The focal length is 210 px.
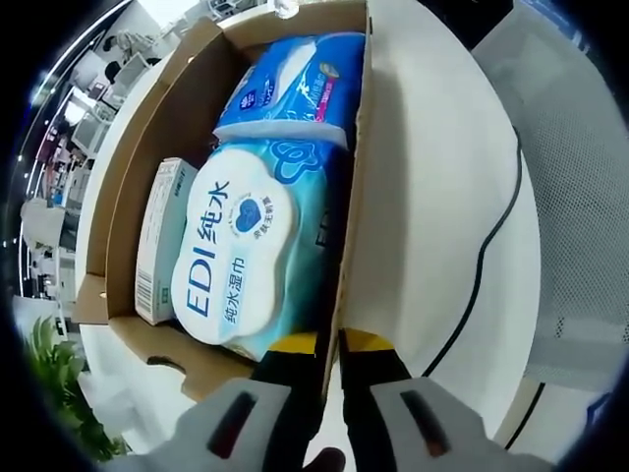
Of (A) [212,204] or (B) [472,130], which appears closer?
(A) [212,204]

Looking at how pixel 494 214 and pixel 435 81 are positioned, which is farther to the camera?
pixel 435 81

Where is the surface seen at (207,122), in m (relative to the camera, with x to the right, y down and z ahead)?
(-0.108, -0.107, 0.144)

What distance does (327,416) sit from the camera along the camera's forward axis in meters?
0.124

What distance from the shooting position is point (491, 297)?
0.117 meters

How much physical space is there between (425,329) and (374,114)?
178mm

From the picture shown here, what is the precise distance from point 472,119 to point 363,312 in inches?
8.04

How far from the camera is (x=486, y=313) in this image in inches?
4.56

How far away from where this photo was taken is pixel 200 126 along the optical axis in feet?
0.452

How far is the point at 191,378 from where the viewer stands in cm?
6.6

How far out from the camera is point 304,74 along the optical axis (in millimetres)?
101

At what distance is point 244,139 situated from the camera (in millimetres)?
113

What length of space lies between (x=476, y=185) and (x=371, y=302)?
125mm

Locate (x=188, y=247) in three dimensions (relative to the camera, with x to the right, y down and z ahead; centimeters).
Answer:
(-7.4, 0.4, 9.3)

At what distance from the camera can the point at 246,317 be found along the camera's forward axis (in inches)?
3.29

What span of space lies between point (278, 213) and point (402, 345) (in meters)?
0.119

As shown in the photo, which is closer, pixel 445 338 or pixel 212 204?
pixel 212 204
